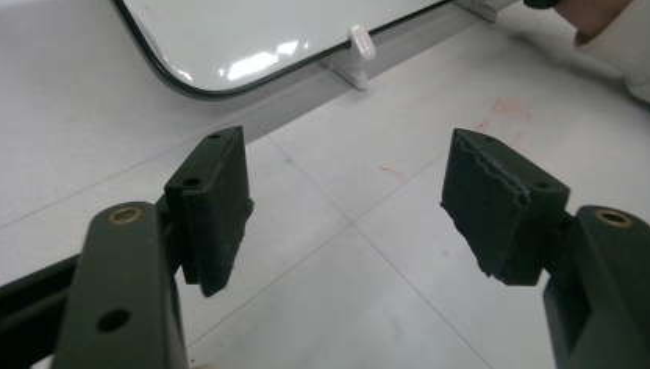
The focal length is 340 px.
| closer to viewer the spot at pixel 266,194 vs the spot at pixel 194,199 | the spot at pixel 194,199 |
| 3D dist the spot at pixel 242,347 to the spot at pixel 488,302 | 11.0 cm |
| the spot at pixel 242,347 depth estimate | 13.2 cm |
| range to the spot at pixel 135,257 | 6.5 cm |
